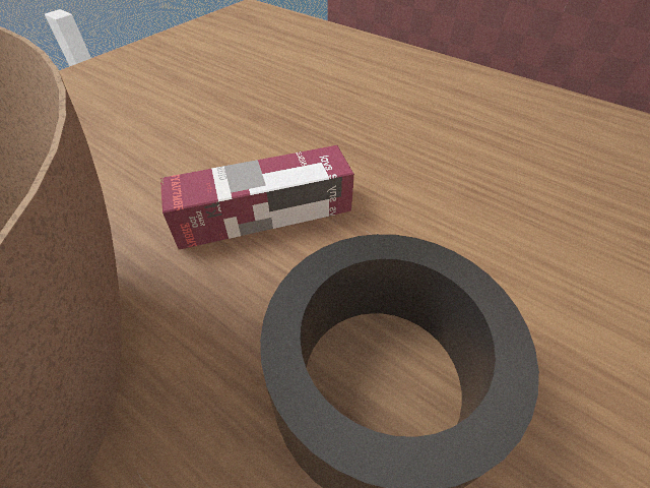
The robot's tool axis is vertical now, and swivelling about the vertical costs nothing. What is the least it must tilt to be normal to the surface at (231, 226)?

about 90 deg

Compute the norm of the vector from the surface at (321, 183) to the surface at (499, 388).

about 149 millimetres

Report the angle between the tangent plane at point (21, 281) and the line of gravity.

about 5 deg

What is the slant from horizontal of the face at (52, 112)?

about 81 deg

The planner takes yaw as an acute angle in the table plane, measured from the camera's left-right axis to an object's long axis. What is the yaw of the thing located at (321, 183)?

about 18 deg

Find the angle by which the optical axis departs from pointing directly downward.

about 41 deg

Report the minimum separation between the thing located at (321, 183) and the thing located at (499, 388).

about 62 millimetres

